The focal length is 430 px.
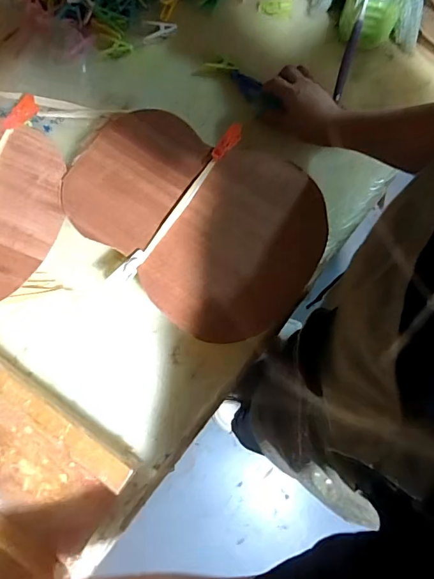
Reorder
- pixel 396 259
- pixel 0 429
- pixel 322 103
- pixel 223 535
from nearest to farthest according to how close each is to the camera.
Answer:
pixel 396 259, pixel 0 429, pixel 322 103, pixel 223 535

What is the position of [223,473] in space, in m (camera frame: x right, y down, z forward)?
(0.018, 0.545, 1.273)

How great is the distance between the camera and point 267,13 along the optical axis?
0.69 meters

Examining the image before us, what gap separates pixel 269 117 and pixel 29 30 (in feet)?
1.23

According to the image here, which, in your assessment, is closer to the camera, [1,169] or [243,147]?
[1,169]

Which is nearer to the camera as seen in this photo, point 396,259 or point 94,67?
point 396,259

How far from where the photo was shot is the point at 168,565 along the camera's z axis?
1.13 metres

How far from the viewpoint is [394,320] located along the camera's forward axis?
0.820 feet

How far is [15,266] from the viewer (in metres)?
0.53

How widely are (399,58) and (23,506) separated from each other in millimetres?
816

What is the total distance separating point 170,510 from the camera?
1209 mm

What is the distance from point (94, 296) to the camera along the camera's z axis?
56.4 cm

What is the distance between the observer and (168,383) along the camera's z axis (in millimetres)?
538

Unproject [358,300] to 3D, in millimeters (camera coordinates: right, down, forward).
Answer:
(97, 8, 293)

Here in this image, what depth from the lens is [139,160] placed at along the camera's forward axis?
1.799 feet

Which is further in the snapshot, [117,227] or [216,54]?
[216,54]

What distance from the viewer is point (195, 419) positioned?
1.776 feet

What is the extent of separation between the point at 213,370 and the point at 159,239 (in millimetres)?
180

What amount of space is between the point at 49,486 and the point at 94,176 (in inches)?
14.85

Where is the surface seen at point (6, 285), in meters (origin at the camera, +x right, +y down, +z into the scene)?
(-0.257, -0.005, 0.522)

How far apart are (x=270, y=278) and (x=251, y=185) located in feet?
0.40

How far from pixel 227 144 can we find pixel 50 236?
10.06 inches

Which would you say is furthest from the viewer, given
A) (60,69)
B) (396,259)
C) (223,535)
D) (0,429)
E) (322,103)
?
(223,535)
